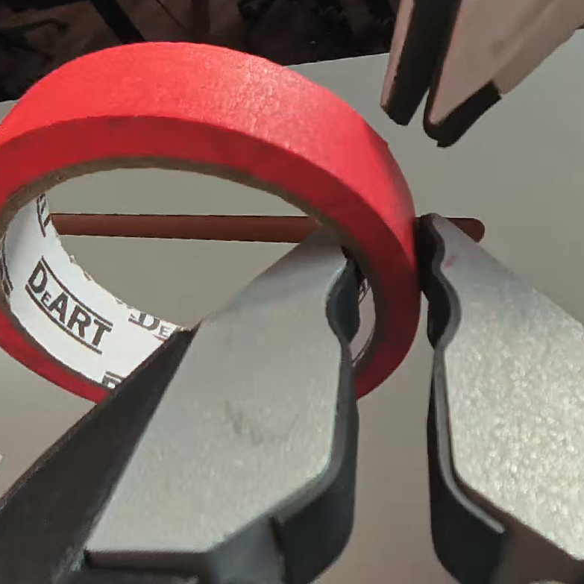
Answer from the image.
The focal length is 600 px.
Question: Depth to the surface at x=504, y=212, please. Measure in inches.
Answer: 11.7 in

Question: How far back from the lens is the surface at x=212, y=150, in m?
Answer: 0.099 m

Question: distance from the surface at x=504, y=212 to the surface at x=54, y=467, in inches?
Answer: 10.5 in

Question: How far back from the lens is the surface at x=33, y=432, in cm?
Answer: 37.0 cm

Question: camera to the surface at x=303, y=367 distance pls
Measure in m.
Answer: 0.090 m

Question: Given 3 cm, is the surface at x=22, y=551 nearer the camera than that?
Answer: Nope

